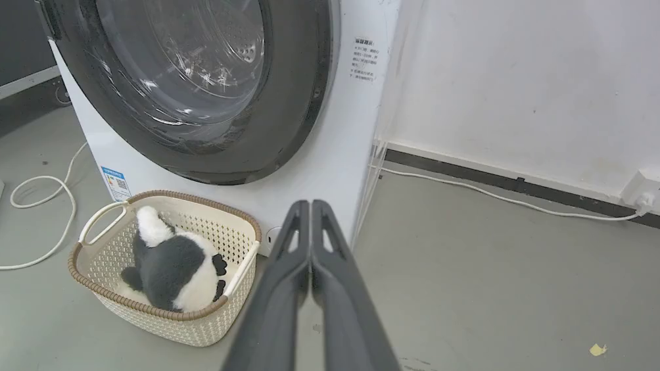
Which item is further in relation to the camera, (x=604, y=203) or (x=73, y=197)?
(x=604, y=203)

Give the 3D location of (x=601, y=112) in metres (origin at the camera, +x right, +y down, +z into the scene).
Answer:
(0.664, -0.179, 0.828)

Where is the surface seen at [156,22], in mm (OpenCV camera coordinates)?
(-280, -264, 497)

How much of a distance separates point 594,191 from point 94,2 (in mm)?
1229

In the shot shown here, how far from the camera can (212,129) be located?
0.497 metres

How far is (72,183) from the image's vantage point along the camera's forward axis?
0.854m

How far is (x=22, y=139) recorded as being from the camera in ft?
3.310

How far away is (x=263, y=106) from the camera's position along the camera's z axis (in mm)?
424

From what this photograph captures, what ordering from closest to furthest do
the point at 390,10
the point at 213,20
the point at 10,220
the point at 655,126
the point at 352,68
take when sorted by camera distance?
the point at 390,10, the point at 352,68, the point at 213,20, the point at 10,220, the point at 655,126

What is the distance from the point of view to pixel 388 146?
1044 millimetres

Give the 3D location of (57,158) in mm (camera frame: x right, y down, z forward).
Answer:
(-866, -86, 938)

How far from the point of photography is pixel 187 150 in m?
0.509

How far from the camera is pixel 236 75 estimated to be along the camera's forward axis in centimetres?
49.6

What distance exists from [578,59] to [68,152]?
1.448m

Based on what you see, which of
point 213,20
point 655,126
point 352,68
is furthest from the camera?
point 655,126

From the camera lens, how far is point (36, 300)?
576 millimetres

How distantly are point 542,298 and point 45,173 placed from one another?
53.17 inches

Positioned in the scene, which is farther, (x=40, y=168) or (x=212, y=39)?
(x=40, y=168)

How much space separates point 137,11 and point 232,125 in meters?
0.258

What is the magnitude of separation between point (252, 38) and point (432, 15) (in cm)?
54.9

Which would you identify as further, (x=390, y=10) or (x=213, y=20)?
(x=213, y=20)

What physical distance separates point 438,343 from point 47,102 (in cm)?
164.4

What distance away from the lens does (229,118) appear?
19.67 inches
